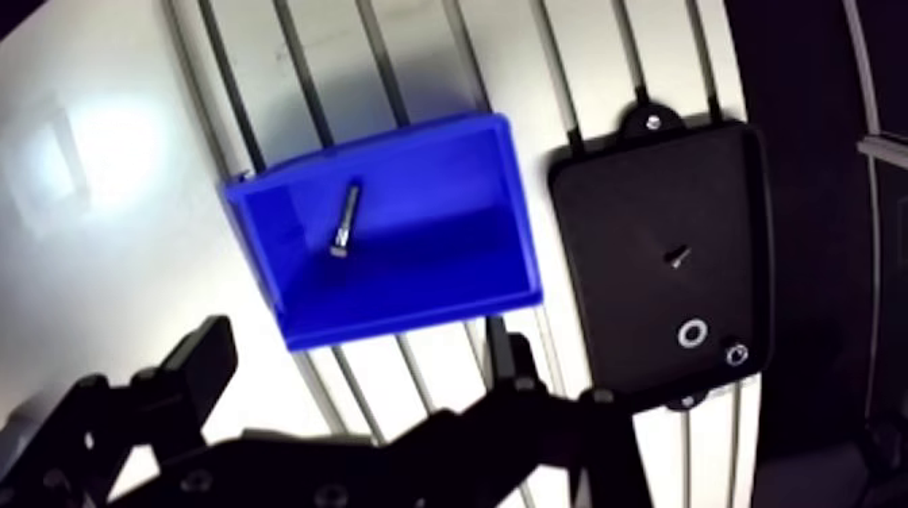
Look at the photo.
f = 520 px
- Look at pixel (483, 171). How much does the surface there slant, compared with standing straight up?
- 88 deg
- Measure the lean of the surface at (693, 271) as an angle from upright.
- 89 deg
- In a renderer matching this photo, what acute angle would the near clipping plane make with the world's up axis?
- 69 deg
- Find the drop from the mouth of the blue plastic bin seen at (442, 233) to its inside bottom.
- 6.7 cm
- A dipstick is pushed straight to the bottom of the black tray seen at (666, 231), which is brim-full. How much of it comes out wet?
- 1.3 cm
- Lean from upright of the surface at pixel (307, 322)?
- 6 deg
